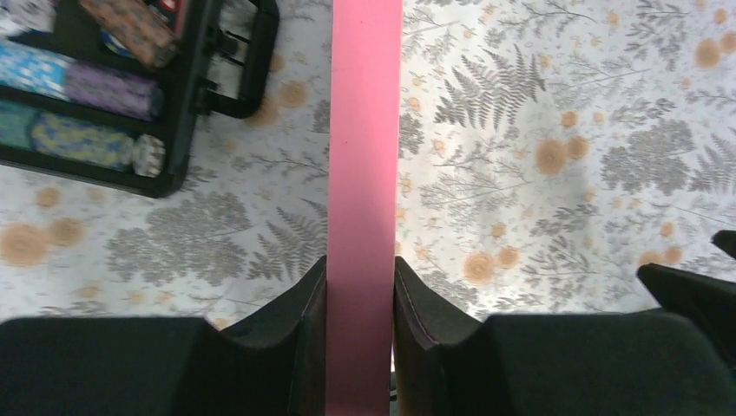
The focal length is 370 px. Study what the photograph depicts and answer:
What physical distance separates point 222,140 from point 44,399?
1.358 feet

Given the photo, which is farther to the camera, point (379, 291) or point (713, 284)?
point (713, 284)

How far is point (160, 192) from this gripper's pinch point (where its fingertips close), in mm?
289

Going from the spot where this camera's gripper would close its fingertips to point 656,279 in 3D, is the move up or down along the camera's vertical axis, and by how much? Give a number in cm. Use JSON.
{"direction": "down", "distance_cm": 3.0}

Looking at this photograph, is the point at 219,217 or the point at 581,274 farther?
the point at 581,274

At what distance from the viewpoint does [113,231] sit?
0.40 meters

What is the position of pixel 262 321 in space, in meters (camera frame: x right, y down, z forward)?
(-0.023, 0.023, 0.079)

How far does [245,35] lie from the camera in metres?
0.39

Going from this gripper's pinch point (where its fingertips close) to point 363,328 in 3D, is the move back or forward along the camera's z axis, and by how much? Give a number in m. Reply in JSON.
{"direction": "back", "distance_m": 0.031}

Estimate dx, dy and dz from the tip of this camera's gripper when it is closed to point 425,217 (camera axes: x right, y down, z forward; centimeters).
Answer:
(7.1, -1.2, 30.8)

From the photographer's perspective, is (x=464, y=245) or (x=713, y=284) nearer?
(x=713, y=284)

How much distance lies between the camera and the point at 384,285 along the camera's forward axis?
0.12 meters

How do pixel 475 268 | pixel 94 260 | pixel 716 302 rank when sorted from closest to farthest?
pixel 716 302 < pixel 94 260 < pixel 475 268

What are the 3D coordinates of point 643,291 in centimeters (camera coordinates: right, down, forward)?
(38.8, 11.3, 52.3)

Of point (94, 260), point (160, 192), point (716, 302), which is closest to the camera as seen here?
point (716, 302)

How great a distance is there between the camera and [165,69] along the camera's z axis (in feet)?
1.13

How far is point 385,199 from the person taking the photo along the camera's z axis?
119 mm

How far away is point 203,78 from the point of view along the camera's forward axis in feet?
1.19

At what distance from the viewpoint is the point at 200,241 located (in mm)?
412

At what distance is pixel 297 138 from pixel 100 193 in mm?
215

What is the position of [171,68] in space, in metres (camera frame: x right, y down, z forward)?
(-0.185, -0.135, 0.346)

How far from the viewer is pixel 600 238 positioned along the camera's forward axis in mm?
504

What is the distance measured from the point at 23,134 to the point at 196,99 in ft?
0.47

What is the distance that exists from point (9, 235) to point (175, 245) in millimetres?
159

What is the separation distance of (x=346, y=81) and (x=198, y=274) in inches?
14.41

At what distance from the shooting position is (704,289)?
23.9 centimetres

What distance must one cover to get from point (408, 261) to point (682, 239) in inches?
16.07
